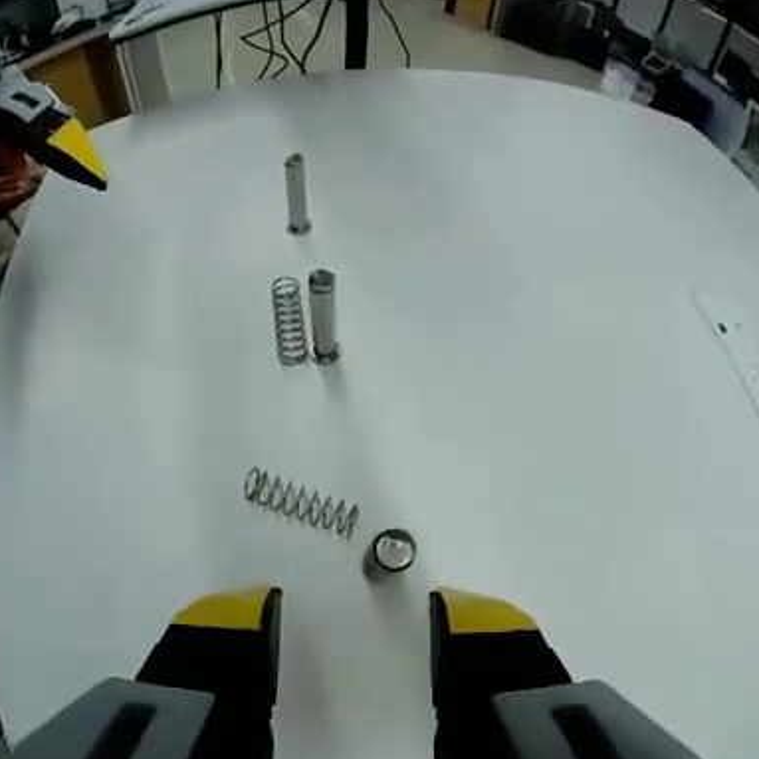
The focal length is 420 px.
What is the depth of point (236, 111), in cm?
36.0
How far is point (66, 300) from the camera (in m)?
0.245
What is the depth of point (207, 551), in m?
0.180
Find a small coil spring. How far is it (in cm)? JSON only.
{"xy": [316, 510], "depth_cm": 19.0}
